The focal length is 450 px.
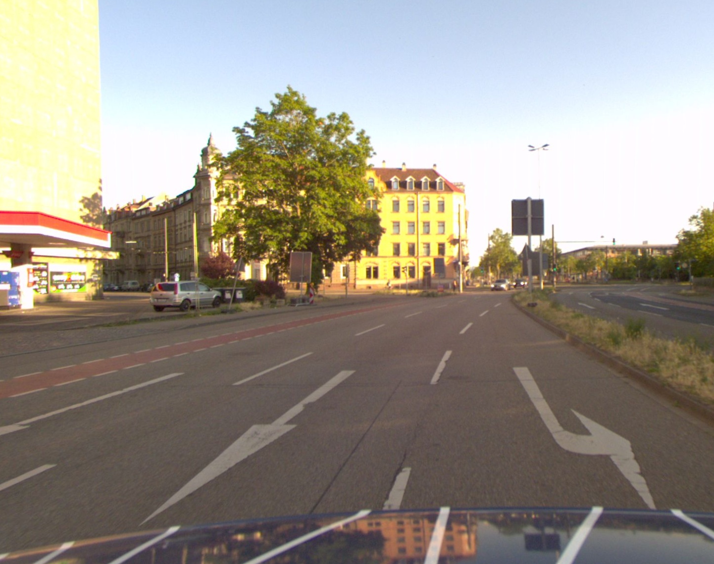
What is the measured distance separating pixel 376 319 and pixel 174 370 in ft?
33.4

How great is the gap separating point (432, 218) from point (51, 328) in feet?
184

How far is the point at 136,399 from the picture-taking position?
25.1ft

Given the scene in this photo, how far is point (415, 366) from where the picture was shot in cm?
873

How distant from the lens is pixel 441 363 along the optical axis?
28.2 feet

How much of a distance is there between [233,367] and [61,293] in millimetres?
36437

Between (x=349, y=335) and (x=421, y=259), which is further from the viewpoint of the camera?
(x=421, y=259)

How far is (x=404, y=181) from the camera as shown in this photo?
2834 inches

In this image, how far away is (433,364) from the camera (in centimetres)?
874

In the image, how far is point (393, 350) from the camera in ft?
35.1

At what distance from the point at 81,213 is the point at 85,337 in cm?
2992

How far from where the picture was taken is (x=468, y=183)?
7294 centimetres

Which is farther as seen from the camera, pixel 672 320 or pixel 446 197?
pixel 446 197

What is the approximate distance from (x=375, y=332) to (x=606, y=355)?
27.4 ft

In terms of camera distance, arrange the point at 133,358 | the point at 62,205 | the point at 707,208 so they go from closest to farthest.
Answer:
the point at 133,358
the point at 62,205
the point at 707,208

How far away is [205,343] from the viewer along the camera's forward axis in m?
14.4

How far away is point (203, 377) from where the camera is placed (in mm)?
8962

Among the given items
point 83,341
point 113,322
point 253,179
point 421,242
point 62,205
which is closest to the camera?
point 83,341

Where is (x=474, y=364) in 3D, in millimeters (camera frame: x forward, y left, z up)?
(8344, -2294, -1583)

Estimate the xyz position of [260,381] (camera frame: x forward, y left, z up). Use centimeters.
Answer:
(827, 156, -172)

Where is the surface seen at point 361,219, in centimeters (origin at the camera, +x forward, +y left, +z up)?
(3591, -75, 491)

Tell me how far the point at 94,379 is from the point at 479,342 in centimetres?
815

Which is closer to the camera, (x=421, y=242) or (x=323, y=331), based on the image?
(x=323, y=331)
